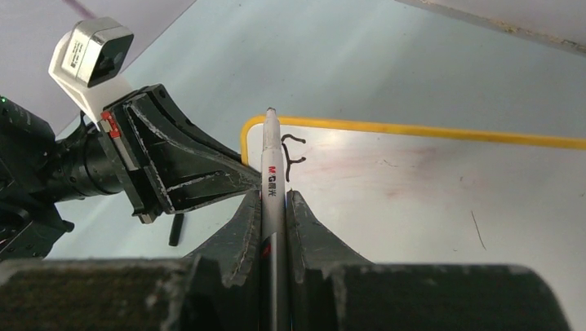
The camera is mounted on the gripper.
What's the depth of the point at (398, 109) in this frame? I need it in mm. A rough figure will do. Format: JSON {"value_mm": 457}
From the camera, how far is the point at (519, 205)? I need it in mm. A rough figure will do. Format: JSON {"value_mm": 240}
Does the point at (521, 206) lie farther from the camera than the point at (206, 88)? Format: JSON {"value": false}
